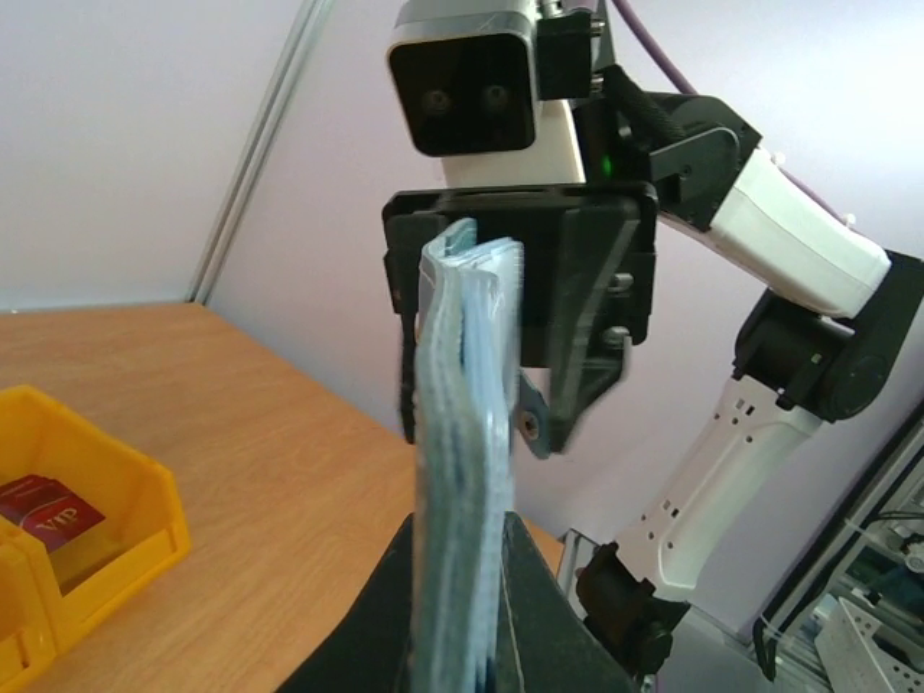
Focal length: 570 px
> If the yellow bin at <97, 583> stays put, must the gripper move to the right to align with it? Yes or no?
No.
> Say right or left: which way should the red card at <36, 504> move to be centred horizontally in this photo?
right
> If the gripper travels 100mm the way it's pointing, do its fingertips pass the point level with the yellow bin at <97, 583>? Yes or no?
No.
